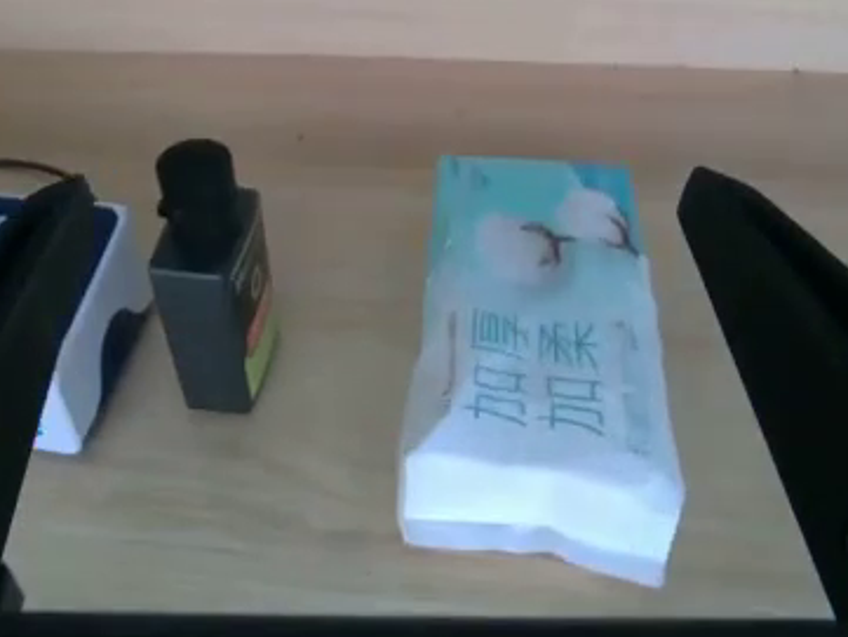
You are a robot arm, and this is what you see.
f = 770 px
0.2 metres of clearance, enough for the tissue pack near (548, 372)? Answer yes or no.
Yes.

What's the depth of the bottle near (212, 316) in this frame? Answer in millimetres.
338 millimetres.

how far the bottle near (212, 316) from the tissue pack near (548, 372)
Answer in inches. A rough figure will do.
6 inches.

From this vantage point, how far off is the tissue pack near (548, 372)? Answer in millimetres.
332 millimetres.

